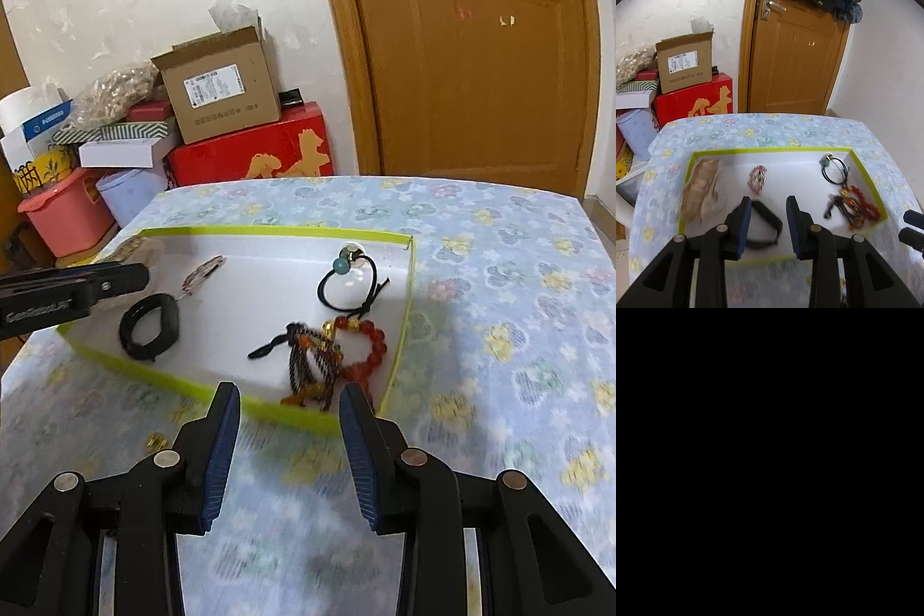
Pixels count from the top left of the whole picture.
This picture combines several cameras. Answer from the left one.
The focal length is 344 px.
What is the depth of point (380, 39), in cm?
65.0
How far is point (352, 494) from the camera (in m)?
0.157
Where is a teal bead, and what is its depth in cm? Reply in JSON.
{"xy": [341, 264], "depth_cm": 26.5}
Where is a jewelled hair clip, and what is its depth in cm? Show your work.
Pixel: (202, 272)
Opposite edges: (182, 290), (222, 255)
Apparent size = sqrt((222 - 182)**2 + (290 - 255)**2) = 53 px
True size ~ 4.9 cm
Distance = focal length * true size / apparent size = 344 * 4.9 / 53 = 31.8 cm
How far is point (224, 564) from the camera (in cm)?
14.1
